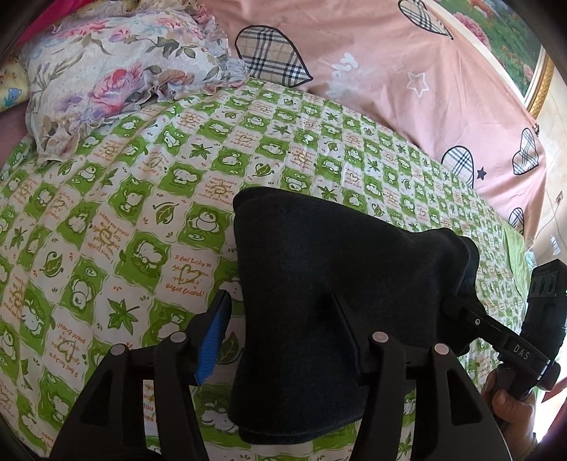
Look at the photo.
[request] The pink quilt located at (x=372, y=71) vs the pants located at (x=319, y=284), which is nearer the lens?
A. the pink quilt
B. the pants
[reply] B. the pants
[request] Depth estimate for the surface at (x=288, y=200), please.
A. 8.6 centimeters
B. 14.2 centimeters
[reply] B. 14.2 centimeters
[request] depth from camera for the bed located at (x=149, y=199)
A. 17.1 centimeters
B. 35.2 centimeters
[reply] A. 17.1 centimeters
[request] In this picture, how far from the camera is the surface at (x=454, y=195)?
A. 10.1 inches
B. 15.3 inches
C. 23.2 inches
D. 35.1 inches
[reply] B. 15.3 inches
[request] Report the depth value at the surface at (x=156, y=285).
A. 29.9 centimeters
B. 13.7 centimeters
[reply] B. 13.7 centimeters
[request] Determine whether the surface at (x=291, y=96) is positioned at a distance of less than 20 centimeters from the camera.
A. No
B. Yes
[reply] A. No
